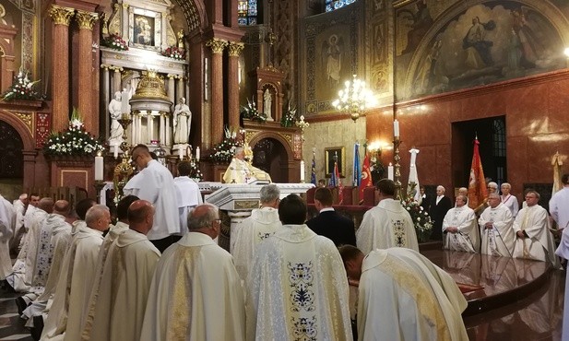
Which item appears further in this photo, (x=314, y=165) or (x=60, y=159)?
(x=314, y=165)

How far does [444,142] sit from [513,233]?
5.37 meters

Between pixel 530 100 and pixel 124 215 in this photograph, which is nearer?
pixel 124 215

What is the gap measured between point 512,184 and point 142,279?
1214 cm

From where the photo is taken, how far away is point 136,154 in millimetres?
5668

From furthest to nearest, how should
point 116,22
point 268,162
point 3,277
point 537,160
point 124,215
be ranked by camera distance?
point 268,162 > point 116,22 > point 537,160 > point 3,277 > point 124,215

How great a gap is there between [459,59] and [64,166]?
11834 mm

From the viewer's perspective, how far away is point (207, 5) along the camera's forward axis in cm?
1798

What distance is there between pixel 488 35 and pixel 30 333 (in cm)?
1351

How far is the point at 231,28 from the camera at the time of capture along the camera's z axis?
17875 mm

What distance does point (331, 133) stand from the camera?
62.8ft

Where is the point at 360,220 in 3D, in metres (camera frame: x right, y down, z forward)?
(1.61, 1.07, 10.77)

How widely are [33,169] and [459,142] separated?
12.6m

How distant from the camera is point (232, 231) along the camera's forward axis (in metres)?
7.34

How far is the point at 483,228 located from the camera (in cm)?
1102

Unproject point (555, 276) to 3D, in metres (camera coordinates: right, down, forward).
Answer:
(5.04, 1.98, 9.41)

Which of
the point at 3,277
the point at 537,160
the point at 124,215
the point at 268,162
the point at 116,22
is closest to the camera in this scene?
the point at 124,215

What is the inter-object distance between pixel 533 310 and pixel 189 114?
41.6 ft

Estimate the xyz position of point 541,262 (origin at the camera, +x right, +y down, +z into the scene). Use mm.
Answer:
(5130, 1830, 10102)

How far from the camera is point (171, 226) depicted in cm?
559

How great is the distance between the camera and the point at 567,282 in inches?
171

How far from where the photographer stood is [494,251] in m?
10.9

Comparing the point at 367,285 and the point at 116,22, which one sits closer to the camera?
the point at 367,285
